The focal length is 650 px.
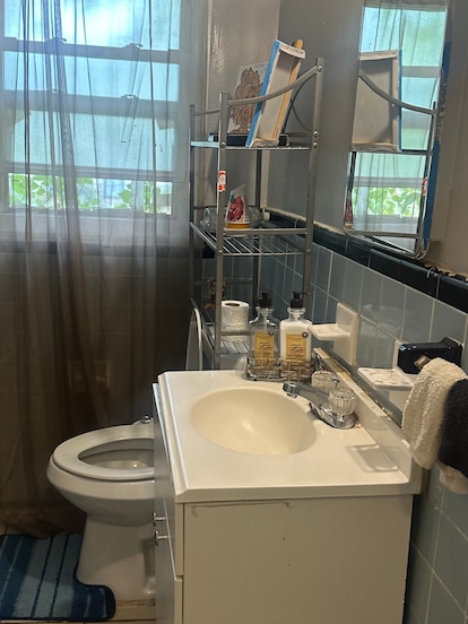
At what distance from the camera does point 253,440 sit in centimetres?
157

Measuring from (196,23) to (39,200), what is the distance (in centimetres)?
83

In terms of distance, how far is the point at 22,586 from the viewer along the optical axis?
2.14m

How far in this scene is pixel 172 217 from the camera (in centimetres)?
234

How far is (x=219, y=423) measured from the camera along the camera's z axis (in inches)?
62.0

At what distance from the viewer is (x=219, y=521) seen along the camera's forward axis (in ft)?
3.83

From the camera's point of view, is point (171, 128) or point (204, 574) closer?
point (204, 574)

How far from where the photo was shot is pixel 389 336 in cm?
135

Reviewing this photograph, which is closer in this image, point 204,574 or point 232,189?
point 204,574

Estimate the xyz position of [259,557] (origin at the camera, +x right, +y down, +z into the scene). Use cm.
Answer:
(5, 45, 120)

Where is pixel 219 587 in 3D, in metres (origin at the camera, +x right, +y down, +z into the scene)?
(-0.03, 0.50, 1.20)

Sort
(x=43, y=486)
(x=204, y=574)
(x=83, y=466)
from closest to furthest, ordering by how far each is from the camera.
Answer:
(x=204, y=574), (x=83, y=466), (x=43, y=486)

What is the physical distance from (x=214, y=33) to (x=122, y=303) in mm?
1041

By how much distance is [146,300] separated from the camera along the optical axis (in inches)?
93.9

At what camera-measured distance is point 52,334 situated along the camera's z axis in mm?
2356

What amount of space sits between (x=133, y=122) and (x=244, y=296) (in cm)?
74

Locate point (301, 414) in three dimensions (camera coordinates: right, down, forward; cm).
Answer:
(15, 23, 151)

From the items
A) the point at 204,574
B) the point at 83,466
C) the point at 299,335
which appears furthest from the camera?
the point at 83,466

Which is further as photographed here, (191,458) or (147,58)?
(147,58)

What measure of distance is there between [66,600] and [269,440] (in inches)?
40.7

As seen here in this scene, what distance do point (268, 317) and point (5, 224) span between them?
40.6 inches

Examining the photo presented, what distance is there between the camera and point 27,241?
2.24 metres

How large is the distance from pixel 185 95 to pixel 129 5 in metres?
0.35
